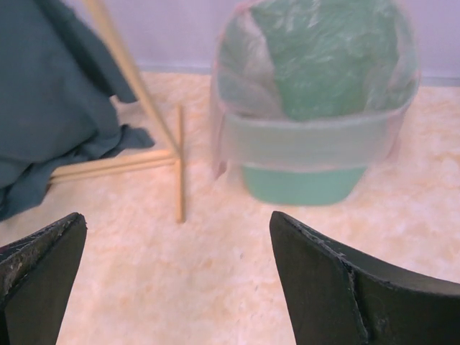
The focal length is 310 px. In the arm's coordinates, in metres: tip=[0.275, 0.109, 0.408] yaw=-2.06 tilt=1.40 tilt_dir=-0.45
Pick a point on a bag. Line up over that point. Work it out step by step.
Bag: at (311, 138)
Where the gripper would land: (241, 311)
Offset right in the image ~ 0.107 m
Offset up in the image ~ 0.144 m
Image right, in the arm's axes = (cos(yaw), sin(yaw)) = (cos(-2.06), sin(-2.06)) = (-0.470, -0.883)
Image up, in the arm's axes = (-sin(yaw), cos(yaw)) = (0.883, -0.470)
Move = offset right * image right + offset up * image up = 0.107 * (-0.470, -0.883) + 0.144 * (0.883, -0.470) = (0.077, -0.162) m
New position = tip + move = (0.275, 0.109) + (0.077, -0.162) = (0.352, -0.053) m
Length of the move = sqrt(0.077**2 + (-0.162)**2) = 0.179 m
Already lined up (within 0.02 m)? 0.179 >= 0.02, so no
